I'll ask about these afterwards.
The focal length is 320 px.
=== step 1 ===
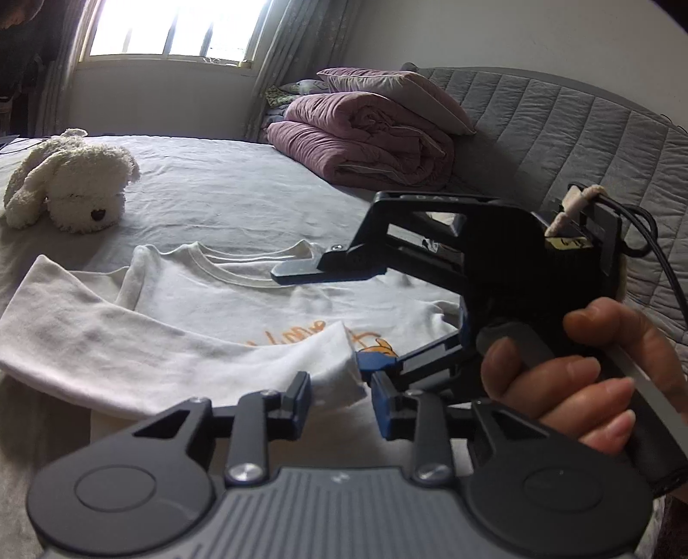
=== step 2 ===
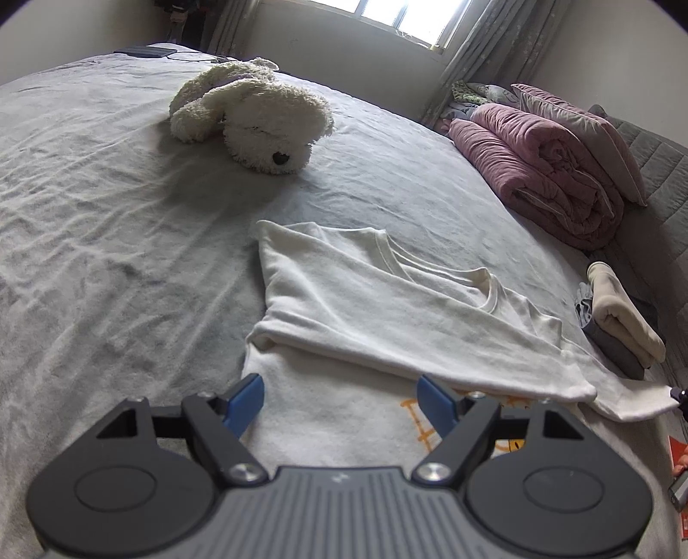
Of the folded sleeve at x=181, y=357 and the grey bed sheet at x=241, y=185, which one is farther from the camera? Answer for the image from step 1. grey bed sheet
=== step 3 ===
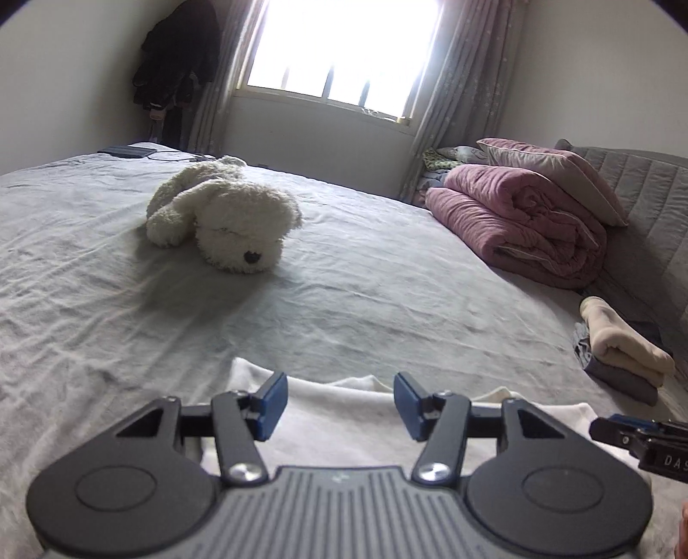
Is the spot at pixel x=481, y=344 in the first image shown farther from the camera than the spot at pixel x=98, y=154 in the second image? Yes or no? no
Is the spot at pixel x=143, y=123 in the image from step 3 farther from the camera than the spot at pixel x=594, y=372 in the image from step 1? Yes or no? yes
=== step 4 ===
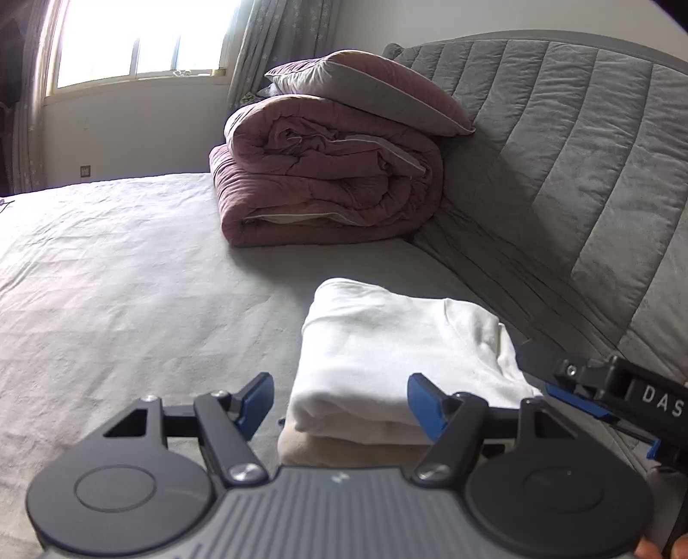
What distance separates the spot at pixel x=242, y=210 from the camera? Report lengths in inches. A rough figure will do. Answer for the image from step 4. 23
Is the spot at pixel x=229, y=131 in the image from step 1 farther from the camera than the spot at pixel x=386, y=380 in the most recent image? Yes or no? yes
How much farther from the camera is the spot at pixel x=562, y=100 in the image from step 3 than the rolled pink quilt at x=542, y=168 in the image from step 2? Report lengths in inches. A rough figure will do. 21
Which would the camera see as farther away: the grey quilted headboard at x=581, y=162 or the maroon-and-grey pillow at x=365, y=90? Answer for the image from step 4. maroon-and-grey pillow
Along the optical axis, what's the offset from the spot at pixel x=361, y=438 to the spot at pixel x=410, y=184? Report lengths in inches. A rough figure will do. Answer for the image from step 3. 76
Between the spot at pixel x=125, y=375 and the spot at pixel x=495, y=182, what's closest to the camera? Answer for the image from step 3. spot at pixel x=125, y=375
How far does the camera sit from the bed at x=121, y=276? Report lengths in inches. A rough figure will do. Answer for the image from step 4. 18
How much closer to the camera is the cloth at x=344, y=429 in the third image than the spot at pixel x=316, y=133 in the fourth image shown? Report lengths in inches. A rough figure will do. 16
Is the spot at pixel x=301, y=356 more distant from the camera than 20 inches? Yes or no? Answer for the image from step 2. no
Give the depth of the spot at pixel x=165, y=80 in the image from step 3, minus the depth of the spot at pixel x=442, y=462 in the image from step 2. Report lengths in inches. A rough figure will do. 58
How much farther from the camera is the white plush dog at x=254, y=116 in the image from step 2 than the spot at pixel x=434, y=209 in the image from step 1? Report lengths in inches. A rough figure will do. 7
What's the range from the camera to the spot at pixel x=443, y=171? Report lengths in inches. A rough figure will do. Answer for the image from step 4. 28
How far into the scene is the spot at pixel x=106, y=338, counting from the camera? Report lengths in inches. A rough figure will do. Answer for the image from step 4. 13
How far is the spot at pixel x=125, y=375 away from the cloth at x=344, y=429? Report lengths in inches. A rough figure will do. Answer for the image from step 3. 6
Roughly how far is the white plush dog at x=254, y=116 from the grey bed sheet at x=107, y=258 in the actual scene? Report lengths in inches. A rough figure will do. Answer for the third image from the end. 9
